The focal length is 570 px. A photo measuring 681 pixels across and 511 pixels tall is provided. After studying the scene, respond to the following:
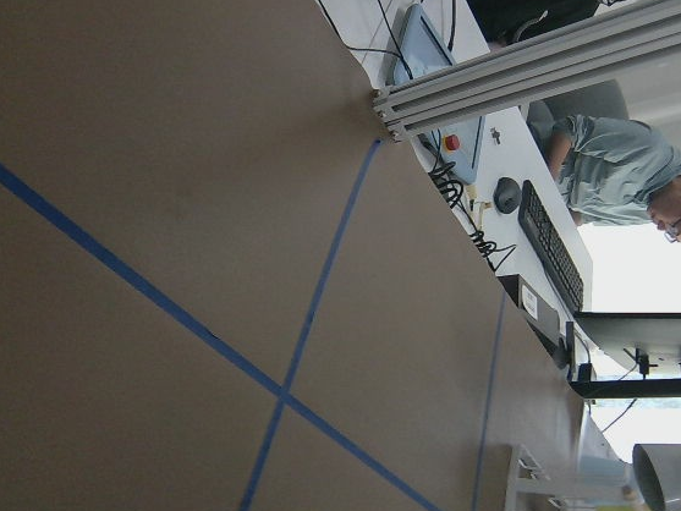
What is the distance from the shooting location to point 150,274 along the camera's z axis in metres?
0.43

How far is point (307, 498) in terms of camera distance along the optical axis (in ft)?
1.73

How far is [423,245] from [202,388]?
15.88 inches

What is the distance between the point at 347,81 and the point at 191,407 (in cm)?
41.8

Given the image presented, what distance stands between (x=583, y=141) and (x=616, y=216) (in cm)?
36.1

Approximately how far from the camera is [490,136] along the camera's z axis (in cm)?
129.4

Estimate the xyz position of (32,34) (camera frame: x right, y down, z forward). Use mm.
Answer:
(-206, -148, 381)

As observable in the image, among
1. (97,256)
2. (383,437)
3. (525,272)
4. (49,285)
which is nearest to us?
(49,285)

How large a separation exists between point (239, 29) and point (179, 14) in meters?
0.07

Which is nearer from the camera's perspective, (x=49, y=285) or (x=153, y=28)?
(x=49, y=285)

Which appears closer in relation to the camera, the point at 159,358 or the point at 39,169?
the point at 39,169

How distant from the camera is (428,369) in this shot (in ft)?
2.40

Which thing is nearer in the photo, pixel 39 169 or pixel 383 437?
pixel 39 169

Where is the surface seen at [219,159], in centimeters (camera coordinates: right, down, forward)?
(-10.6, -8.4, 49.8)

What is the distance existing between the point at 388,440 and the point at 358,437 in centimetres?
5.6

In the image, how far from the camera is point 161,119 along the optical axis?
1.495 ft

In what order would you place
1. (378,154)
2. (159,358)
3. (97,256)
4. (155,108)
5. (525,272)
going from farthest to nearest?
(525,272), (378,154), (155,108), (159,358), (97,256)

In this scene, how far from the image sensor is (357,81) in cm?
68.8

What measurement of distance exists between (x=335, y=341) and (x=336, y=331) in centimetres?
1.0

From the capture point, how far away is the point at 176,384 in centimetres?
43.4

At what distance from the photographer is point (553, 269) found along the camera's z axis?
146.4 cm

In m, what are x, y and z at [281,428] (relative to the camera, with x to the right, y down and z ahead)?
(-0.053, 0.155, 0.514)

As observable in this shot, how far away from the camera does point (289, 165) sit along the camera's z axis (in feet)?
1.87
